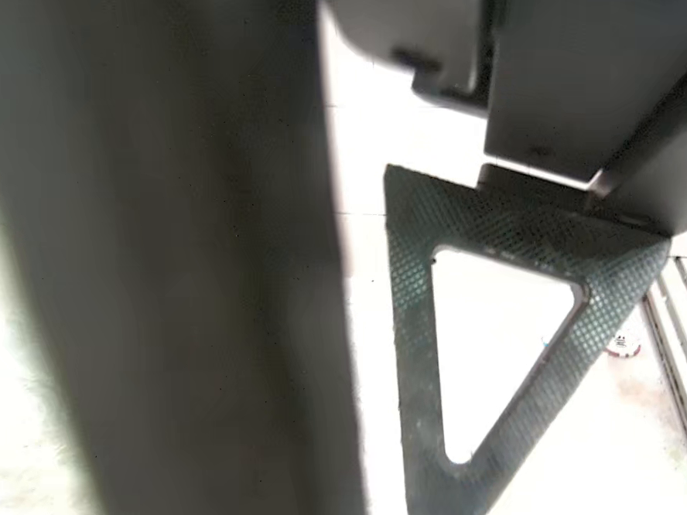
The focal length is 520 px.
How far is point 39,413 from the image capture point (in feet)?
1.69

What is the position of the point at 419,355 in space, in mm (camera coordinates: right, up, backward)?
(18, -21, -115)

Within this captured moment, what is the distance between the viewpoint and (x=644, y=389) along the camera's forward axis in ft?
1.36

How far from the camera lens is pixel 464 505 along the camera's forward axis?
0.355 ft

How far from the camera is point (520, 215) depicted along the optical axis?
0.11 metres

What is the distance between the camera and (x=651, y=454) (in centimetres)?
35.9

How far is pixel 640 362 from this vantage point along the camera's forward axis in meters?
0.44

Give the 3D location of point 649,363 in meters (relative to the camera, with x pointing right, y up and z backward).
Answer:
(0.289, -0.093, -0.440)

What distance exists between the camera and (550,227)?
110 millimetres

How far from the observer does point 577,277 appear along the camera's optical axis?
10.8 centimetres

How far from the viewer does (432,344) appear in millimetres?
114
